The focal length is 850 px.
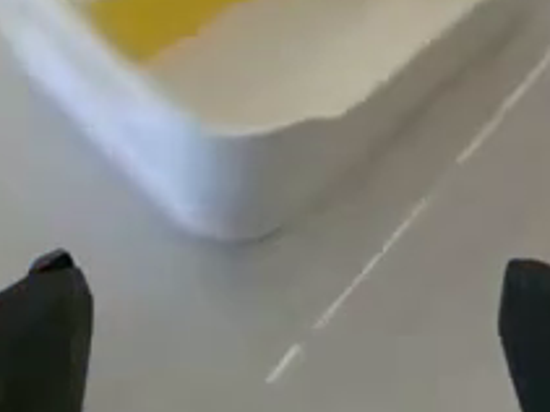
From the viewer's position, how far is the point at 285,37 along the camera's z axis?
31.7 cm

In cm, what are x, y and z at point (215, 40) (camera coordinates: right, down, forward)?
(-2.3, -6.2, 31.4)

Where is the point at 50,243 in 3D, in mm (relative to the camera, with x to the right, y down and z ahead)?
(-74, 12, 275)

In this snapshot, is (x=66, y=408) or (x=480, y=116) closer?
(x=66, y=408)

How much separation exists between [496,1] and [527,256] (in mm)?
86

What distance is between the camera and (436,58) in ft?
0.920

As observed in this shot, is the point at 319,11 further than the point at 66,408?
Yes

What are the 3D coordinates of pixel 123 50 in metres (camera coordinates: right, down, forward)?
(-0.055, -0.056, 0.300)

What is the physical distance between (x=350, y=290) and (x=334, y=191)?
0.036 m

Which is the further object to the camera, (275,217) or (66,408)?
(275,217)

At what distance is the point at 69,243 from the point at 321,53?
117 millimetres

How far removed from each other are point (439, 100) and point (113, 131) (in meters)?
0.124

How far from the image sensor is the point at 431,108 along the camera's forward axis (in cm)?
31.2

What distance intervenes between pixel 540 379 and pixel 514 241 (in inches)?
7.76

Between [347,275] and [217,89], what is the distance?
8.2 cm

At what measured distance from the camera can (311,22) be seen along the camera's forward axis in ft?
1.056

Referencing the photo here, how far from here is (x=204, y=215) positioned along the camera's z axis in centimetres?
25.8

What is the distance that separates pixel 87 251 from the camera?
0.903 feet

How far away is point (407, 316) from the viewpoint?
0.897 feet

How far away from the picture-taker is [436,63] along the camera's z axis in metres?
0.284

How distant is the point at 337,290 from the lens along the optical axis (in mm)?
276
